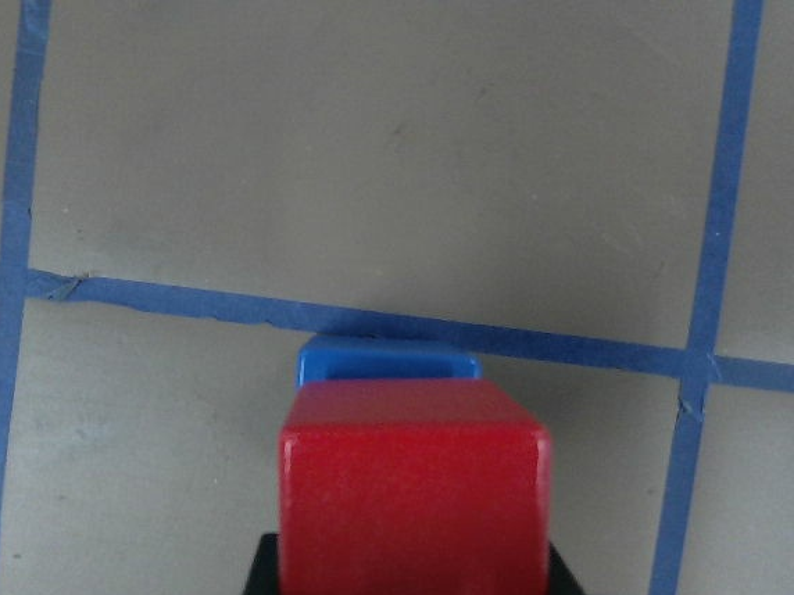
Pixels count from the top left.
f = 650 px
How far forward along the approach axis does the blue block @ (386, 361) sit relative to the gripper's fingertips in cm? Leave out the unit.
2.0
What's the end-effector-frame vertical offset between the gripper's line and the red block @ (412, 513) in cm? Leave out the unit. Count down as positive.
-3.0
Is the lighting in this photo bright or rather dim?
The lighting is rather dim, and the image looks a little soft.
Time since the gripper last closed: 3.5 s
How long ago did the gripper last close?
The gripper last closed 3.5 s ago.
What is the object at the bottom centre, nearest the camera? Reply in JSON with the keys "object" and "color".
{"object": "block", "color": "red"}
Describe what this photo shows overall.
A red block is at the bottom centre, between dark gripper parts, with a blue block partly hidden behind or beneath it. The surface is a plain grey-brown, marked with lines of blue tape that form a grid.
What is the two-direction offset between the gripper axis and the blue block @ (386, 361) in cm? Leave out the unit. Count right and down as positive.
-0.3, -4.8
